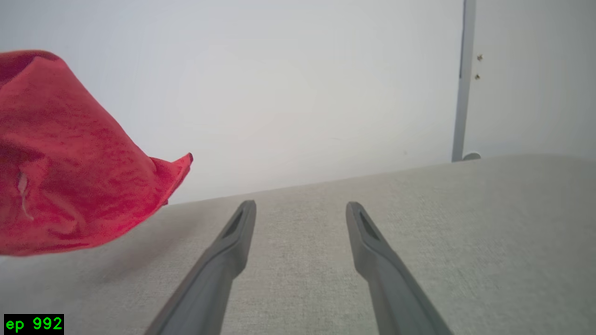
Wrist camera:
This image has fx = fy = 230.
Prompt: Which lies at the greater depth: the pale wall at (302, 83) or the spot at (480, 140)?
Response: In this photo, of the pale wall at (302, 83) and the spot at (480, 140), the more distant one is the spot at (480, 140).

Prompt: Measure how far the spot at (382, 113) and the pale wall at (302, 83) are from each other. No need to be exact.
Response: As the crow flies, the spot at (382, 113) to the pale wall at (302, 83) is 0.18 m.

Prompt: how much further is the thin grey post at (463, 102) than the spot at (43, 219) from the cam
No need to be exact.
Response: Taking the spot at (43, 219) as the reference, the thin grey post at (463, 102) is farther away by 0.30 m.

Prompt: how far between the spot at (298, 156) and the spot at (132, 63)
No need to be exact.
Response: A straight line from the spot at (298, 156) to the spot at (132, 63) would be 0.40 m long.

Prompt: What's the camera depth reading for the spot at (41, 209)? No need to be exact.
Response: Looking through the camera, the spot at (41, 209) is about 0.18 m away.

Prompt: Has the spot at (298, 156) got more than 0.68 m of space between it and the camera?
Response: No

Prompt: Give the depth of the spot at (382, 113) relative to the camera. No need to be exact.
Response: Along the camera's viewing axis, the spot at (382, 113) is 0.48 m out.

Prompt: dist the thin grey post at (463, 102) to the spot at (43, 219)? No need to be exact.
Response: The actual distance between the thin grey post at (463, 102) and the spot at (43, 219) is close to 0.66 m.

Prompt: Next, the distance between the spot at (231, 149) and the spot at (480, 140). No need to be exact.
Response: The spot at (480, 140) lies at a distance from the spot at (231, 149) of about 0.59 m.

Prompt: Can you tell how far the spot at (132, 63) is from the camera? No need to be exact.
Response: The photo places the spot at (132, 63) at a depth of 0.47 m.

